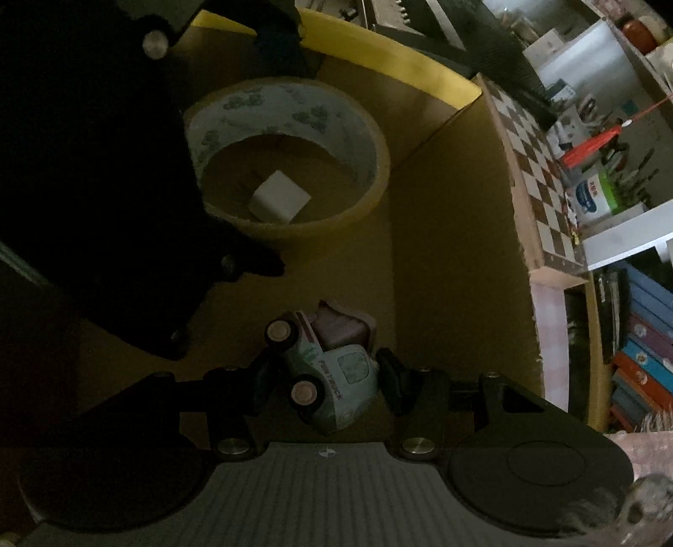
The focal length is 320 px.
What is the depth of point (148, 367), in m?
0.153
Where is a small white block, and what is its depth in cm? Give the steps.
Position in the image: (276, 202)
Endpoints: (259, 186), (295, 216)
Size in pixels = √((295 - 259)² + (216 - 186)²) = 47 px
True size ≈ 2.8 cm
Distance = focal length × true size / size in pixels = 320 × 2.8 / 47 = 19.1 cm
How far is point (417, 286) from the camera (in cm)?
19.8
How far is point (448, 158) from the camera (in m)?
0.178
